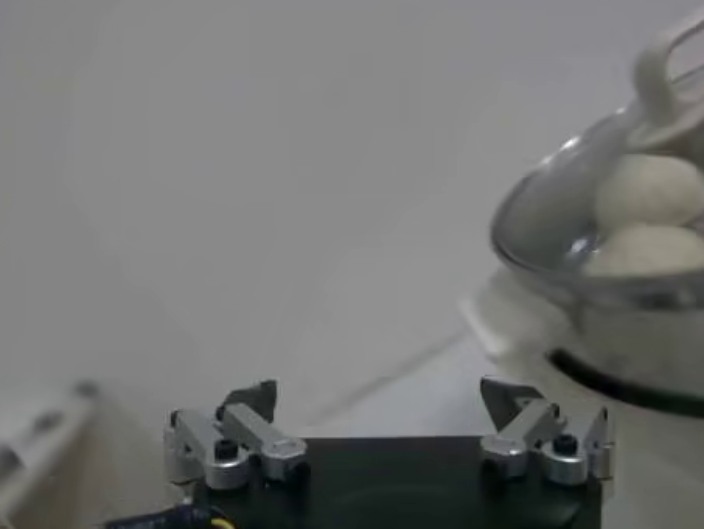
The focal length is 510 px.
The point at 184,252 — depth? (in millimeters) 660
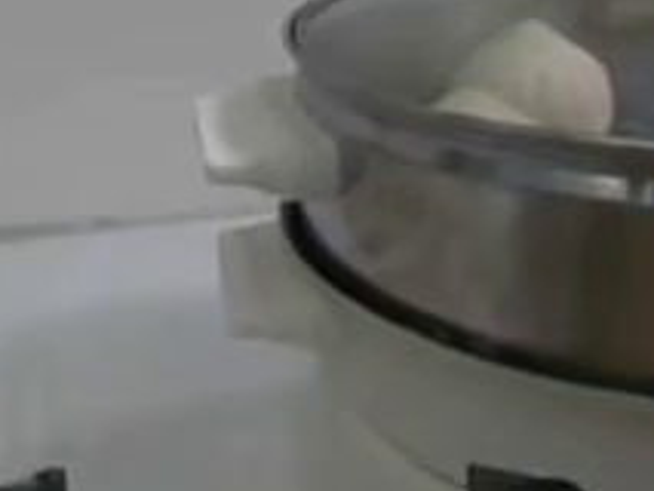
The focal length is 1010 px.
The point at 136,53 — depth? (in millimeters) 721
